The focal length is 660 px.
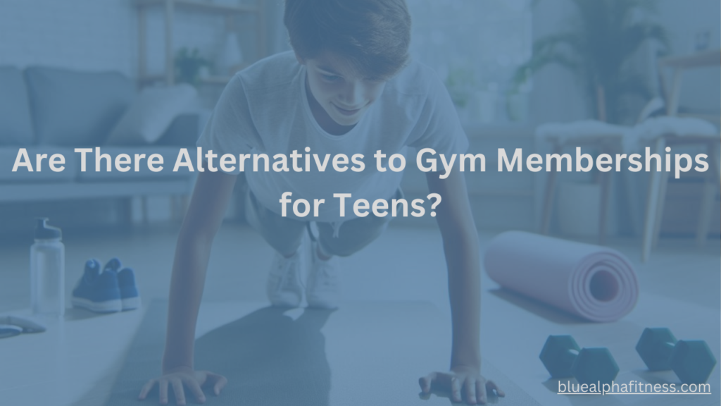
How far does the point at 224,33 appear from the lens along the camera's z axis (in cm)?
470

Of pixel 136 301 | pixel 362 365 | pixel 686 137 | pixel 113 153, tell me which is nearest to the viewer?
pixel 362 365

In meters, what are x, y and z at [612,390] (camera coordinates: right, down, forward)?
(0.47, 0.35, 1.23)

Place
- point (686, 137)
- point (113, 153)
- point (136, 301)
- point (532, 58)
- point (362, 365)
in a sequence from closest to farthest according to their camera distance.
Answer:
point (362, 365), point (136, 301), point (686, 137), point (113, 153), point (532, 58)

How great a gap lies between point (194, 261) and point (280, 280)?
0.78 meters

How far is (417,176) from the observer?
4.27 metres

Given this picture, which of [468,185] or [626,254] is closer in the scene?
[626,254]

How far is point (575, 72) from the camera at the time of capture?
3748 millimetres

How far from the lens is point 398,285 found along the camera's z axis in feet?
7.38

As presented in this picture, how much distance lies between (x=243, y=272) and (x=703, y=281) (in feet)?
5.30

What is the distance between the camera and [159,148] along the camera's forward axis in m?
3.41

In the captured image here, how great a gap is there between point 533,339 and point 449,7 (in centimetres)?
324

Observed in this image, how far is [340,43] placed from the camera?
3.25 ft

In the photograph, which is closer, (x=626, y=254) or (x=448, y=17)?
(x=626, y=254)

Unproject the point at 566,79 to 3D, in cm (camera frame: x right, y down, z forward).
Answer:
(122, -73, 394)

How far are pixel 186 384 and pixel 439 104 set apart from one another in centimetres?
67

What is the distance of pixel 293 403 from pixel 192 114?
105 inches

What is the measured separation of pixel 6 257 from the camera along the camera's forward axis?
2766 millimetres

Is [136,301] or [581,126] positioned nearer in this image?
[136,301]

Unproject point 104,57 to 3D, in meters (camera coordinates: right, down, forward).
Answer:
(-1.57, -0.89, 4.07)

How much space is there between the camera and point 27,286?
2156mm

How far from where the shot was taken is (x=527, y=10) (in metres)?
4.18

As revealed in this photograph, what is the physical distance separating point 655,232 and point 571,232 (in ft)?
2.15
